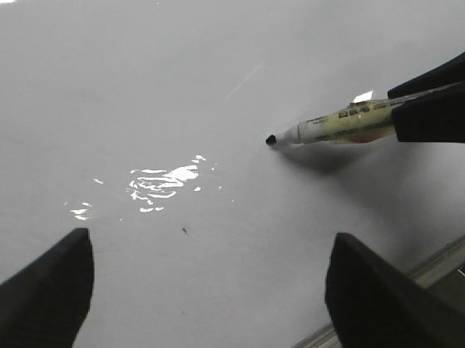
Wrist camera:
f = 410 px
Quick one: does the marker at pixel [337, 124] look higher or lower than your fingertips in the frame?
In the frame, the marker at pixel [337, 124] appears higher than the fingertips.
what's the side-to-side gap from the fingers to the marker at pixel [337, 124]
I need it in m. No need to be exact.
0.07 meters right, roughly.
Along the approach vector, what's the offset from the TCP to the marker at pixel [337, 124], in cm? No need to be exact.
13 centimeters ahead.
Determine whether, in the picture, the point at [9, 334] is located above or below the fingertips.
The point at [9, 334] appears below the fingertips in the picture.
